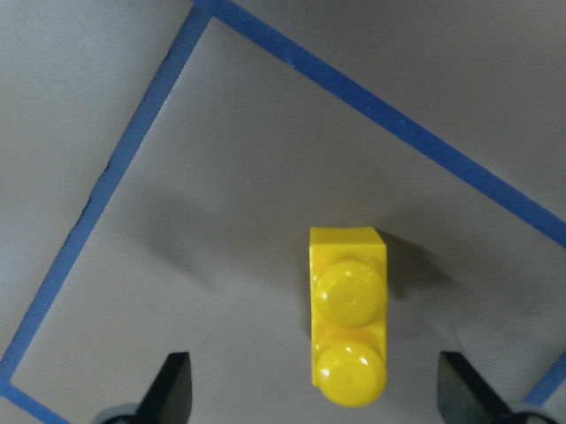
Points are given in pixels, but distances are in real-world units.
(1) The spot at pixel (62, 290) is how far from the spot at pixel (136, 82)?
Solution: 115 millimeters.
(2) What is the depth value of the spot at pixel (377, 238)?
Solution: 174 millimeters.
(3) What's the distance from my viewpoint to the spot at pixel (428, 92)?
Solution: 185 millimeters.
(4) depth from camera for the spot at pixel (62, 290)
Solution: 216 millimeters.
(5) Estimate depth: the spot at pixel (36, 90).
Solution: 200 millimeters.
